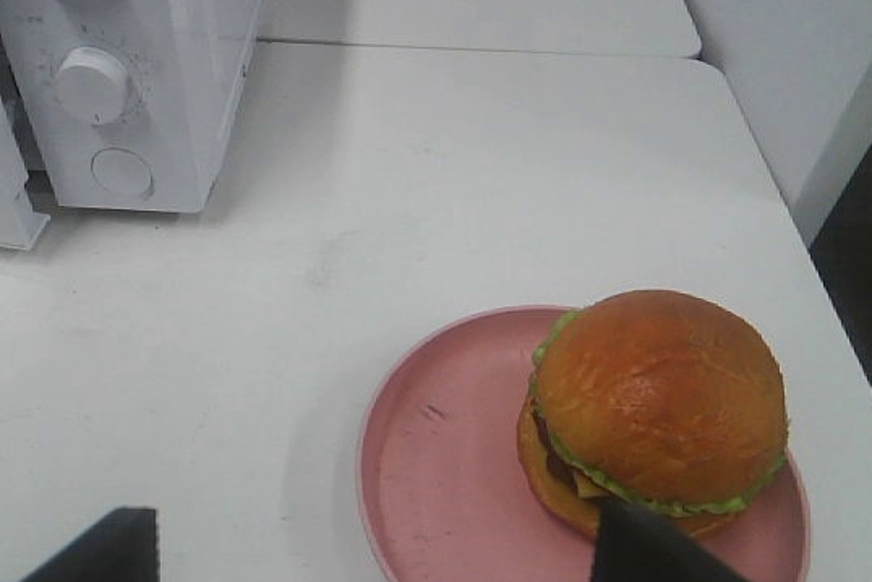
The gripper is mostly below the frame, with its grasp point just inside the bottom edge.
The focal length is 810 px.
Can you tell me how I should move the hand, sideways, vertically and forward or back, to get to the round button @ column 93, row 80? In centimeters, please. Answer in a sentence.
Shift 14.3cm to the left, 5.3cm up and 35.7cm forward.
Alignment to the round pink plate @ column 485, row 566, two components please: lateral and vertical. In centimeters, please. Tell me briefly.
About 5.5cm to the right and 15.5cm down.
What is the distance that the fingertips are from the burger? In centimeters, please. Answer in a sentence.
The burger is 22.7cm away.
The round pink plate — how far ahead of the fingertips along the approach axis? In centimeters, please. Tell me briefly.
21.3cm more.
